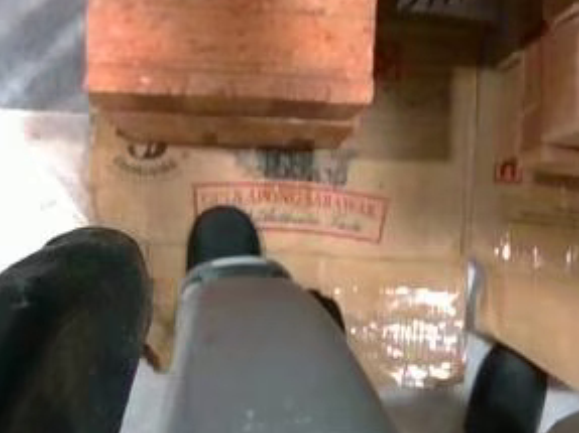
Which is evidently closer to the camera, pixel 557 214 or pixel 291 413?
pixel 291 413

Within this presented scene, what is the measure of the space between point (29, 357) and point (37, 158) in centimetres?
67.8

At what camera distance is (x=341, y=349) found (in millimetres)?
289

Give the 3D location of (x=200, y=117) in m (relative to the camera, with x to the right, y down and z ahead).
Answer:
(-0.065, -0.073, 0.616)

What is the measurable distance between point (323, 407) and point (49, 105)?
56.7 centimetres

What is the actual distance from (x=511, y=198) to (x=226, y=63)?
317mm

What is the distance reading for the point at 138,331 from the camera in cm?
10.3

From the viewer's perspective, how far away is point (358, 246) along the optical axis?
28.57 inches

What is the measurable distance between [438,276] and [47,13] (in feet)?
1.361

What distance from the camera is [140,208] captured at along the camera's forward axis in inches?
28.20

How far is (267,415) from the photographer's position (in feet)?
0.728

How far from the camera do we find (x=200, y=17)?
0.554 meters

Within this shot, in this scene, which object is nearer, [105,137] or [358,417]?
[358,417]

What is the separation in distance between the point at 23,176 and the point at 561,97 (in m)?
0.446

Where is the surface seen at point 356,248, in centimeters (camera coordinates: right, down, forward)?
(5.9, 2.9, 72.6)

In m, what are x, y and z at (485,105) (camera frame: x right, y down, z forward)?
(0.180, -0.102, 0.744)

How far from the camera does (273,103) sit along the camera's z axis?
0.571m

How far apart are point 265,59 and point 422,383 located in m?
0.330

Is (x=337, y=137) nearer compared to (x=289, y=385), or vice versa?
(x=289, y=385)

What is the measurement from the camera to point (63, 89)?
28.76 inches

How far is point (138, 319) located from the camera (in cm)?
10.3
